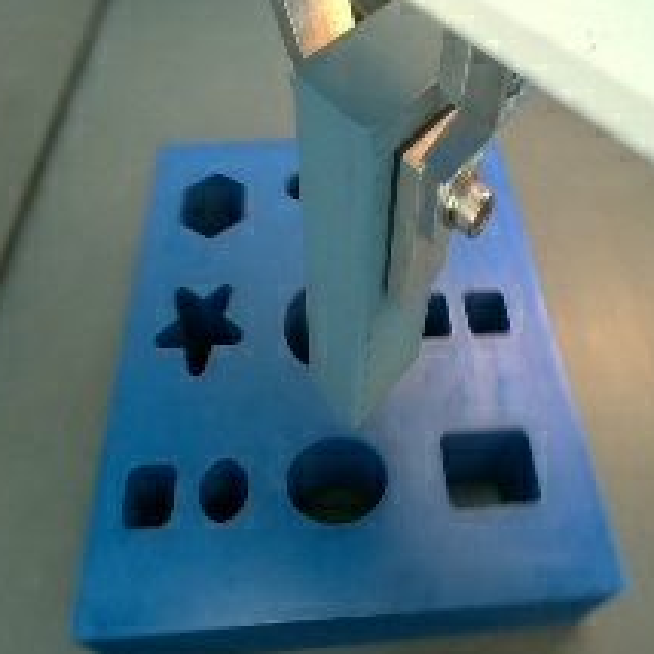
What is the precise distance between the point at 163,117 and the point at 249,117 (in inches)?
2.91

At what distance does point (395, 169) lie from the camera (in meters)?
0.117

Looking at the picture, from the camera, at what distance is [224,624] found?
7.53 inches

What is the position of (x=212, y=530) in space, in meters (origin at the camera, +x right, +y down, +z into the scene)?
(-0.050, 0.066, 0.208)

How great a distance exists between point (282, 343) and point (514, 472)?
12.9cm

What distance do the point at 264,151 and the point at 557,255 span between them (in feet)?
0.712

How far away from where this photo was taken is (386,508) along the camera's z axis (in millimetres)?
211

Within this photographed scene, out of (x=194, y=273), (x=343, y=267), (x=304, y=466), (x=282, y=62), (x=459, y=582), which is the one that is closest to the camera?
(x=343, y=267)

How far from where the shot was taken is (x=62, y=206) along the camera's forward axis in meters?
0.372

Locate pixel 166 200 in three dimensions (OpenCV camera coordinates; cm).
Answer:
(-10.0, -5.9, 30.1)

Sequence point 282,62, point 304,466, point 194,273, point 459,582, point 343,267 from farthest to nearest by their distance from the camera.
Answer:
point 282,62 → point 194,273 → point 304,466 → point 459,582 → point 343,267

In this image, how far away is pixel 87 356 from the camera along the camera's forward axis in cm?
31.0

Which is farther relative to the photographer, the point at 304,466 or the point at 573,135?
the point at 573,135

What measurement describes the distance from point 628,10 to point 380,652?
0.742ft

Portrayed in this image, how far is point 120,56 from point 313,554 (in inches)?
16.46

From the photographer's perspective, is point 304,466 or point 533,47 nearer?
point 533,47

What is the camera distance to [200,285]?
10.63 inches

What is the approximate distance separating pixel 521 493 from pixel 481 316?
0.262 ft

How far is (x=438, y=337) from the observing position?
0.914ft

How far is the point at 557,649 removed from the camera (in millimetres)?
228

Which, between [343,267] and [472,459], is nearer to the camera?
[343,267]

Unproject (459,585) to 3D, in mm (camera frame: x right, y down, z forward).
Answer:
(56, 81, 196)

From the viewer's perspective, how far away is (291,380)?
242 mm
